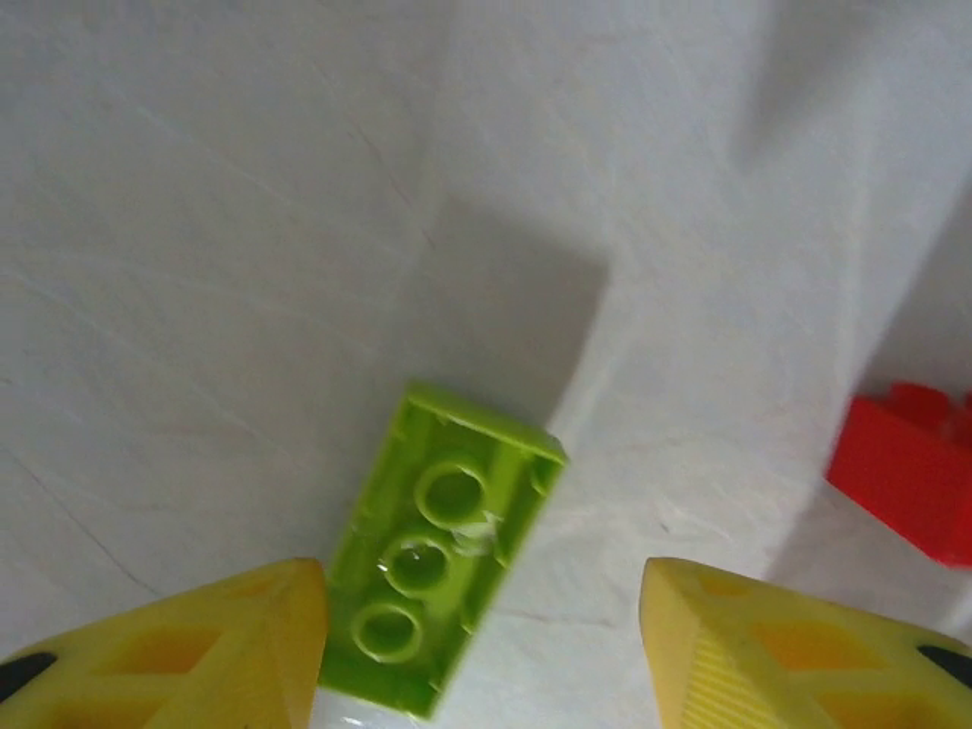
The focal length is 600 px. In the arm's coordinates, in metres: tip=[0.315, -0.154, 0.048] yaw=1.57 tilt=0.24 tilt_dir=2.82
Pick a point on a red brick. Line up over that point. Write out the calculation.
Red brick: pixel (912, 471)
Where the gripper would land: (474, 533)
Gap right in the image ≈ 0.075 m
Gap up in the image ≈ 0.014 m
Image right, in the arm's axes = (cos(yaw), sin(yaw)) = (cos(1.57), sin(1.57)) = (0.001, 1.000)
Image up, in the arm's axes = (-sin(yaw), cos(yaw)) = (-1.000, 0.001)
Move = gap right · image right + gap up · image up = 0.075 · (0.001, 1.000) + 0.014 · (-1.000, 0.001) = (-0.014, 0.075) m
New position = tip + move = (0.315, -0.154) + (-0.014, 0.075) = (0.301, -0.079) m
Length of the move = √((-0.014)² + 0.075²) = 0.076 m
Lined up already (within 0.02 m)? 0.076 ≥ 0.02, so no
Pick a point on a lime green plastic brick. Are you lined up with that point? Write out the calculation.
Lime green plastic brick: pixel (441, 585)
Where the gripper would land: (474, 533)
Gap right in the image ≈ -0.007 m
Gap up in the image ≈ -0.011 m
Image right, in the arm's axes = (cos(yaw), sin(yaw)) = (cos(1.57), sin(1.57)) = (0.001, 1.000)
Image up, in the arm's axes = (-sin(yaw), cos(yaw)) = (-1.000, 0.001)
Move = gap right · image right + gap up · image up = -0.007 · (0.001, 1.000) + (-0.011) · (-1.000, 0.001) = (0.011, -0.007) m
New position = tip + move = (0.315, -0.154) + (0.011, -0.007) = (0.326, -0.161) m
Length of the move = √(0.011² + (-0.007)²) = 0.013 m
Lined up (within 0.02 m)? 0.013 < 0.02, so yes
